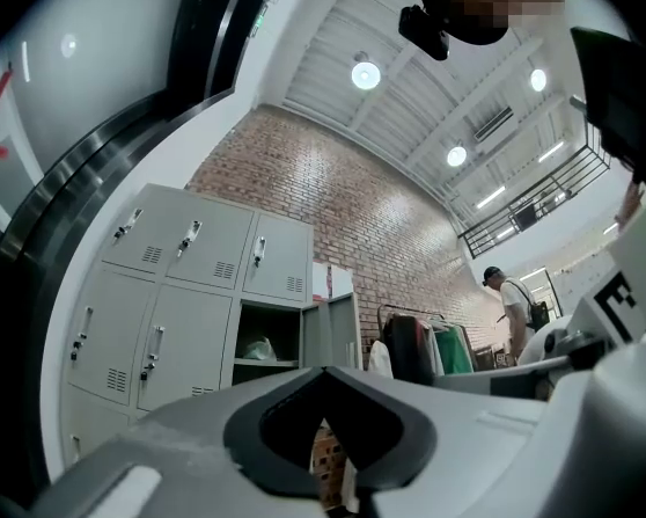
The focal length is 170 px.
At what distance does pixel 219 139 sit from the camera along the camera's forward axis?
1554mm

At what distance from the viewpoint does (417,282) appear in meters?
1.913

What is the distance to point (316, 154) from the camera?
228.0 centimetres

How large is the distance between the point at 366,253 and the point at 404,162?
11.820 ft

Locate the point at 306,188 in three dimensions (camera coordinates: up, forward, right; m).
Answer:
(0.740, 1.770, -0.170)

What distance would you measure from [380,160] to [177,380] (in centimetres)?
438.0

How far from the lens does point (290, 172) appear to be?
5.902 ft

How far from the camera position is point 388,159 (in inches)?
146.19

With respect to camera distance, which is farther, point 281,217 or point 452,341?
point 452,341

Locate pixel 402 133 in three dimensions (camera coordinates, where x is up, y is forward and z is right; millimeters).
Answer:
(2895, 3440, 1820)

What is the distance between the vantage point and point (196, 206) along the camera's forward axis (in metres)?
0.674

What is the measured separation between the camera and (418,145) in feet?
11.823

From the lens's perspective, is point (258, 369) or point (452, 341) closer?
point (258, 369)

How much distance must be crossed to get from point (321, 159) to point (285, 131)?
742 millimetres

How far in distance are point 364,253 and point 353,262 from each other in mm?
202

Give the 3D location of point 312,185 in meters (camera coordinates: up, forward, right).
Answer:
(0.793, 1.837, -0.114)

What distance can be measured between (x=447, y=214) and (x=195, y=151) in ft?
17.782

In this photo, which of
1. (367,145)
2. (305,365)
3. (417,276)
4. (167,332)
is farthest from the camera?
(367,145)

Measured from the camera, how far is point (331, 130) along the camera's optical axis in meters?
3.187

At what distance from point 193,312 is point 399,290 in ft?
5.629

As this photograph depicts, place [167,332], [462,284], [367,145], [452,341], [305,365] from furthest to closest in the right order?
[367,145], [462,284], [452,341], [305,365], [167,332]

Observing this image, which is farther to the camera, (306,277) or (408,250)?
(408,250)

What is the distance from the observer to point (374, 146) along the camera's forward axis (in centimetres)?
350.0
